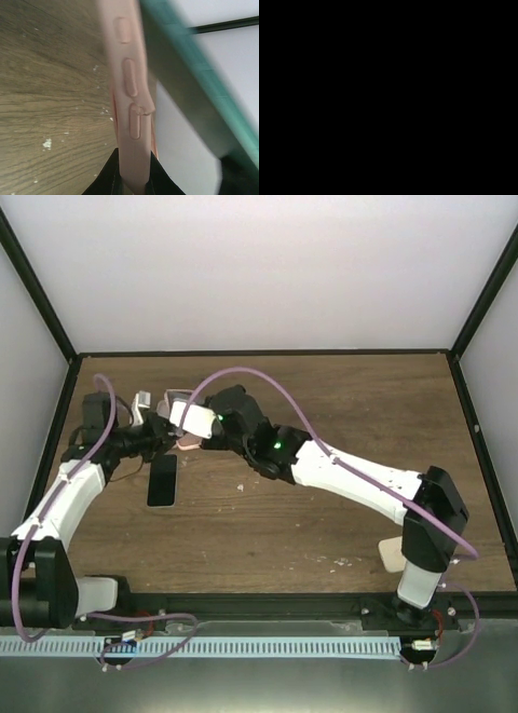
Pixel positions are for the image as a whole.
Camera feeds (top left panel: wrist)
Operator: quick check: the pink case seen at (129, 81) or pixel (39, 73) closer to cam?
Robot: The pink case seen at (129, 81).
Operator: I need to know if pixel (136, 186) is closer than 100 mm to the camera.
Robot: Yes.
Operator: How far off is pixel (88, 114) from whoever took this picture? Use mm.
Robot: 362 mm.
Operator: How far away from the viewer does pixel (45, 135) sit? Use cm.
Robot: 26.7 cm.
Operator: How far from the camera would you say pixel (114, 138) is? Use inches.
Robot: 18.3 in.
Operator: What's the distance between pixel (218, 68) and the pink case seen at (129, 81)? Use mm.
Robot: 839 mm.
